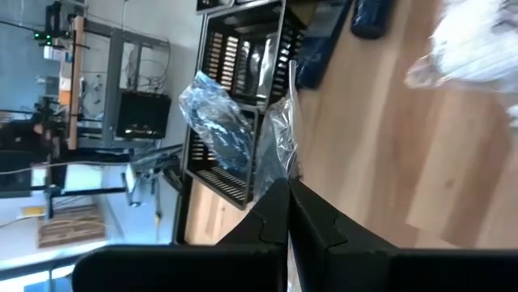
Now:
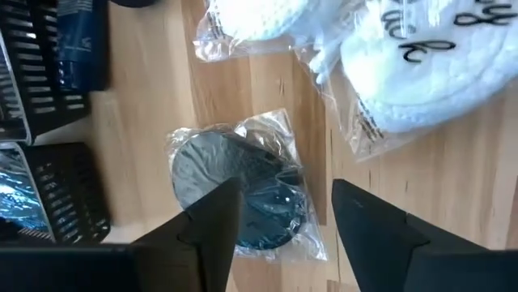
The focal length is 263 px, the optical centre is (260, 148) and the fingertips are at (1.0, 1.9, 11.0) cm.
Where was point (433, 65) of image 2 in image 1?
out of view
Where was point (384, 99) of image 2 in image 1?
out of view
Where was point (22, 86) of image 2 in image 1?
[274, 76]
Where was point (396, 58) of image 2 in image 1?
out of view
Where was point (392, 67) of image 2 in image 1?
out of view
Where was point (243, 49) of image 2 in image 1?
[448, 84]
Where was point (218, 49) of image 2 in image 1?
[426, 81]
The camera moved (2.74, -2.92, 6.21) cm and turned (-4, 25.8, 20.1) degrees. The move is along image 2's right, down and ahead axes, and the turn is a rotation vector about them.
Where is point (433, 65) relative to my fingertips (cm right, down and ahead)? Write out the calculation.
In image 1: out of view, so can't triangulate
Estimated depth ≈ 11.5 cm
Right of the camera = (x - centre x) × depth / focal length = (433 - 260) × 11.5 / 263 = 7.6 cm
Down from the camera = (y - centre y) × depth / focal length = (65 - 148) × 11.5 / 263 = -3.6 cm
From the fingertips = (right, down, depth) - fingertips = (7.6, -3.6, 11.5) - (1.0, 1.9, 11.0) = (6.6, -5.5, 0.5) cm
Would closing now pinch that exact spot? no
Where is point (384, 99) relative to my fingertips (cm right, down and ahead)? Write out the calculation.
In image 1: out of view, so can't triangulate
Estimated depth ≈ 12.6 cm
Right of the camera = (x - centre x) × depth / focal length = (384 - 260) × 12.6 / 263 = 5.9 cm
Down from the camera = (y - centre y) × depth / focal length = (99 - 148) × 12.6 / 263 = -2.3 cm
From the fingertips = (right, down, depth) - fingertips = (5.9, -2.3, 12.6) - (1.0, 1.9, 11.0) = (4.9, -4.2, 1.6) cm
Would closing now pinch that exact spot? no
